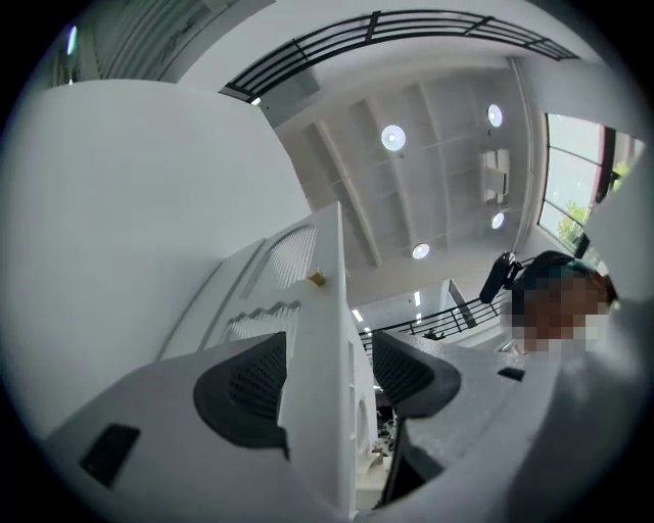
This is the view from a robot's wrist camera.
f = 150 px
Compare the point at <242, 134> with the point at <387, 135>: which one is closer to the camera? Return JSON. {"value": "point at <242, 134>"}
Depth reading at the point at <377, 264> in m? Return JSON. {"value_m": 5.70}
Tell me how far into the scene the point at <365, 199> sits, measured from the camera. Measure in m. Return JSON. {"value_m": 4.36}
In terms of distance from the camera, does the point at <389, 144> exceed the point at <389, 273>? Return JSON. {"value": false}
The point at <365, 199> to the point at <377, 264>, how far in m? Return JSON. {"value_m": 2.50}
Depth reading at the point at <406, 129> in m? Return JSON. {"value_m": 3.04}
Roughly how far is the point at <242, 134> from the point at <406, 129> in the actual scene in m? Return JSON. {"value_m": 4.13}
